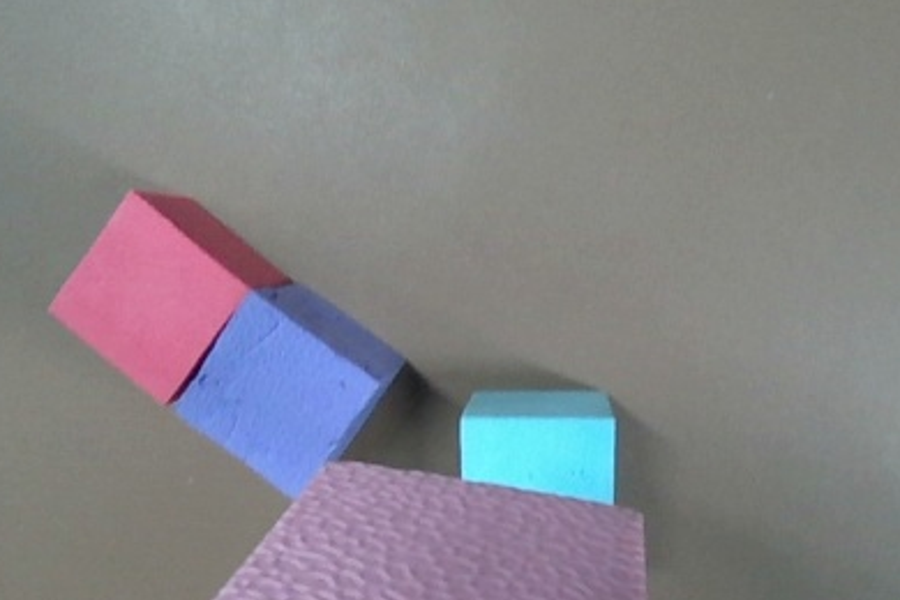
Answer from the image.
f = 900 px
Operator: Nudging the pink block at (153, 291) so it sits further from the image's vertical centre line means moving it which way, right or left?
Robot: left
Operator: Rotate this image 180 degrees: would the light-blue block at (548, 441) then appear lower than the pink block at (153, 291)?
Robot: no
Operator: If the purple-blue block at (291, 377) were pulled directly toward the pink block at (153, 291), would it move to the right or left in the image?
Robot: left
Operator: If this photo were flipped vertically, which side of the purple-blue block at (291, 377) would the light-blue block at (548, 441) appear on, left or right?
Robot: right
